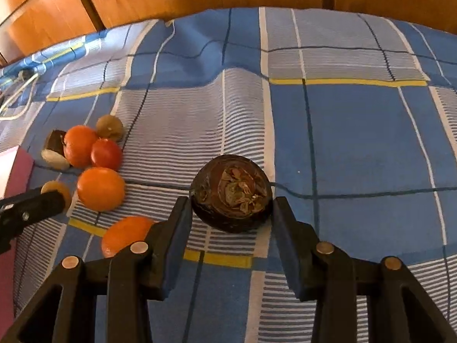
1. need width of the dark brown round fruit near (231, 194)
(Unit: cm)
Approx. 4.2 cm.
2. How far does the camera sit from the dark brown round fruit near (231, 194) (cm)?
Approx. 11.3 cm.
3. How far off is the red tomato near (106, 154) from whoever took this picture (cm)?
Approx. 17.2 cm.
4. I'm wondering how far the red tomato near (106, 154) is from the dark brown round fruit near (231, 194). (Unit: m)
Approx. 0.117 m.
